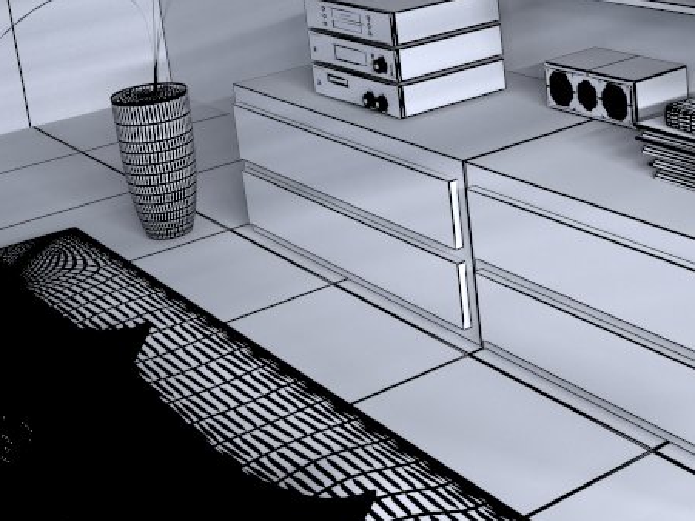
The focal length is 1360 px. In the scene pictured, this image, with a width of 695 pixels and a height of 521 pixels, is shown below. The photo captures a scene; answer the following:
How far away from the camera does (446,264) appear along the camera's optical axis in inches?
124

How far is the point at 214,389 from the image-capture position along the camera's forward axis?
1.92m

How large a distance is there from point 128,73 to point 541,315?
127 inches

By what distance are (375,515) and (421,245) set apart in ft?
5.66

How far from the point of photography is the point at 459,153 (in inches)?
121

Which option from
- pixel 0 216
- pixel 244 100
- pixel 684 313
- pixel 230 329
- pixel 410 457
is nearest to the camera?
pixel 410 457

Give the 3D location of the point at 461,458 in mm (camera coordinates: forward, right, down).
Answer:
(2737, 226, 382)

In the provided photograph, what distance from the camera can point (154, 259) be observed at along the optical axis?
398 centimetres

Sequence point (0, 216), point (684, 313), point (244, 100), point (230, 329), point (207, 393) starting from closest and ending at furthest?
point (207, 393) → point (230, 329) → point (684, 313) → point (244, 100) → point (0, 216)

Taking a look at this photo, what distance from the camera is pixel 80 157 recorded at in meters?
5.05

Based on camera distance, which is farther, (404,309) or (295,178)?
(295,178)

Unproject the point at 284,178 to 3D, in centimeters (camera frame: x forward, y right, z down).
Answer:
(382, -17, -23)

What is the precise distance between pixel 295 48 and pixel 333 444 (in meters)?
3.19

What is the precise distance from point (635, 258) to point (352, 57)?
118 centimetres

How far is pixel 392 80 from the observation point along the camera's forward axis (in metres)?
3.33

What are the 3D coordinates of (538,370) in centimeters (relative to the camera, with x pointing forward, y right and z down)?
(300, 42, 24)

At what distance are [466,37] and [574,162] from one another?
2.05ft

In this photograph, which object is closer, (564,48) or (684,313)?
(684,313)

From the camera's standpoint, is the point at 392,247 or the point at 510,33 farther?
the point at 510,33

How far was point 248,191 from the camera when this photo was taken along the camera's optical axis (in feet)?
13.1

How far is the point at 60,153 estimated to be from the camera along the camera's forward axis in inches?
202

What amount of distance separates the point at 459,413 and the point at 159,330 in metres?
0.96

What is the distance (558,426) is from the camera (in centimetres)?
280
